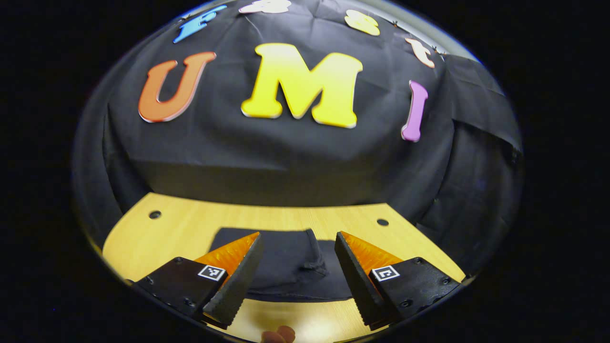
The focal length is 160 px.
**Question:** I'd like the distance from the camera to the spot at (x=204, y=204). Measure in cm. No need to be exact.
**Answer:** 47 centimetres

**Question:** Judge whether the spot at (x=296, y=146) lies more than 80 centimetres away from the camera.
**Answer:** no

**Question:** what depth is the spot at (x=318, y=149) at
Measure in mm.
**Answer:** 424 millimetres

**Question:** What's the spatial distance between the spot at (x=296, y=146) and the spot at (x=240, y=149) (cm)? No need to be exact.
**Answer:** 15 centimetres

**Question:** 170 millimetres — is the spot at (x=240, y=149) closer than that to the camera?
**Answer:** no

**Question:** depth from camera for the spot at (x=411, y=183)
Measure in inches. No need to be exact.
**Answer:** 24 inches

